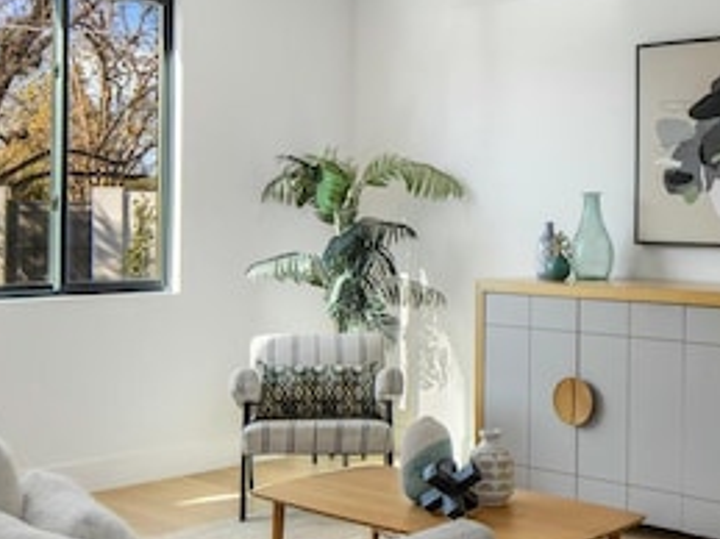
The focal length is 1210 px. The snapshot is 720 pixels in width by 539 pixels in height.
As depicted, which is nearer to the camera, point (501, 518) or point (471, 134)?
point (501, 518)

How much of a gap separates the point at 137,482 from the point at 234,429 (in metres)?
0.60

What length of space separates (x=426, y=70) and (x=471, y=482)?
311cm

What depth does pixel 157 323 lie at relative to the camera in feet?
18.7

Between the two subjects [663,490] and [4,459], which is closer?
[4,459]

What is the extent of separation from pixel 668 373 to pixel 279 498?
167cm

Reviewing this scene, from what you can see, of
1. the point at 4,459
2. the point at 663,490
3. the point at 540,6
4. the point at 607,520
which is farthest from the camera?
the point at 540,6

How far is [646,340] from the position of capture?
4.59 m

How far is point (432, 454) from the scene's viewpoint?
3.50m

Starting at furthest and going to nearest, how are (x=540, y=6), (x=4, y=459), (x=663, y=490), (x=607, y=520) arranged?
(x=540, y=6), (x=663, y=490), (x=607, y=520), (x=4, y=459)

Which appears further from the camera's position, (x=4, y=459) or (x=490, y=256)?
(x=490, y=256)

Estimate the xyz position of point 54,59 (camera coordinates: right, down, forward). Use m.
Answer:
(-1.31, -0.90, 5.43)

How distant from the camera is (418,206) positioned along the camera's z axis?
20.1 ft

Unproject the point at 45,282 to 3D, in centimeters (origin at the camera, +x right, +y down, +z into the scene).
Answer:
(-135, 6, 540)

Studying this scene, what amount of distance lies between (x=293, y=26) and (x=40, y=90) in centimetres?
138

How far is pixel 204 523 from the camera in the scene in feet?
15.9

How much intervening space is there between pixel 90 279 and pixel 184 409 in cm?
77

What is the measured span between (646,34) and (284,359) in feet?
6.82

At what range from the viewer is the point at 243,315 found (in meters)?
6.04

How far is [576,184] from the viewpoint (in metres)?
5.44

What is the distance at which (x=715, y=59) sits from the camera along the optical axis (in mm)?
4866

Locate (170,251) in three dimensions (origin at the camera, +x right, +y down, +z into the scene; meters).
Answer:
(-0.88, -0.08, 5.80)

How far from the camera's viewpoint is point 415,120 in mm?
6173
